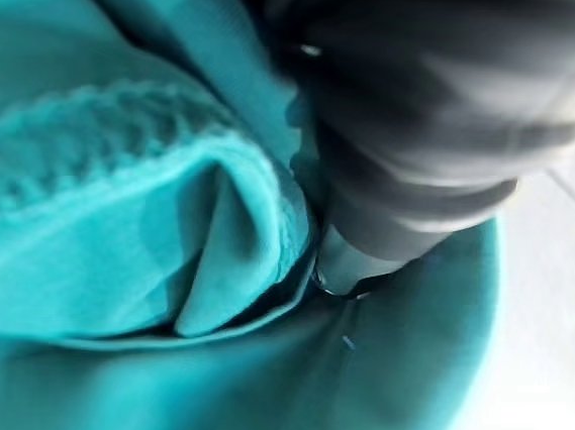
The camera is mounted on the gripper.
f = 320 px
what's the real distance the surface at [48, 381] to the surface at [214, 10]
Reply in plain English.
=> ~12 centimeters
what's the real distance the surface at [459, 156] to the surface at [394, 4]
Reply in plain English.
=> ~5 centimeters
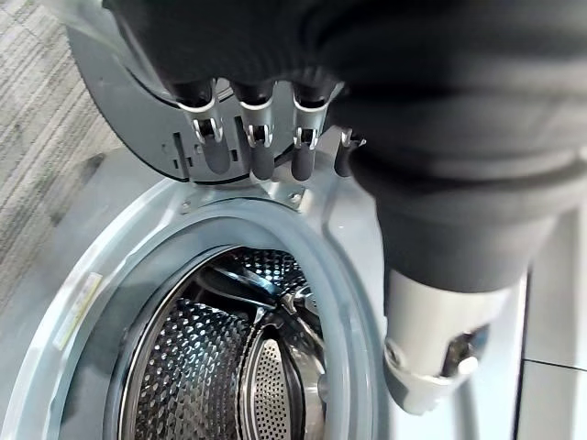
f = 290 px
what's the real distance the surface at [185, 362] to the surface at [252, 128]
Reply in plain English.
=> ~52 centimeters
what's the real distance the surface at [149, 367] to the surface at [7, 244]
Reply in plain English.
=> ~33 centimeters
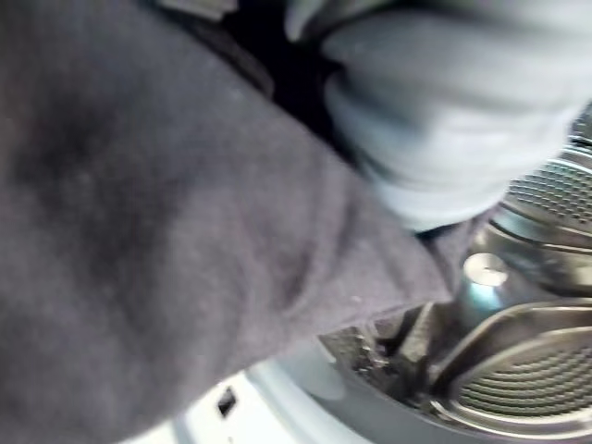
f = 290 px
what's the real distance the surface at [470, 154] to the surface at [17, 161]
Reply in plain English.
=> ~8 centimeters
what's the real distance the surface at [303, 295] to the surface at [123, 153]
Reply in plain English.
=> ~4 centimeters
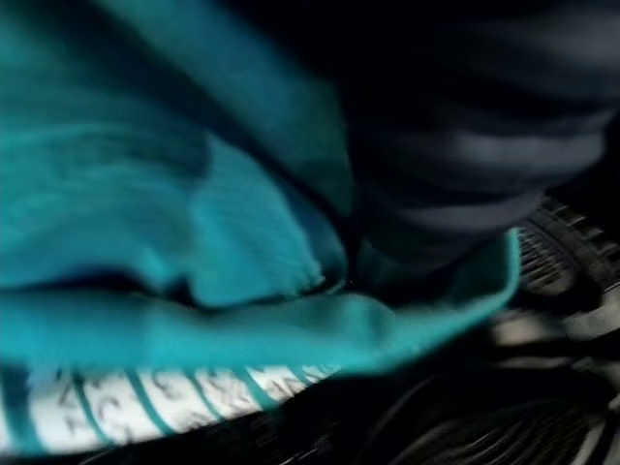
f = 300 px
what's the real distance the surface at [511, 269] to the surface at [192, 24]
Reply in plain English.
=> ~10 centimeters
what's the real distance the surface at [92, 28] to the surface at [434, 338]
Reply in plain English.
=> ~11 centimeters
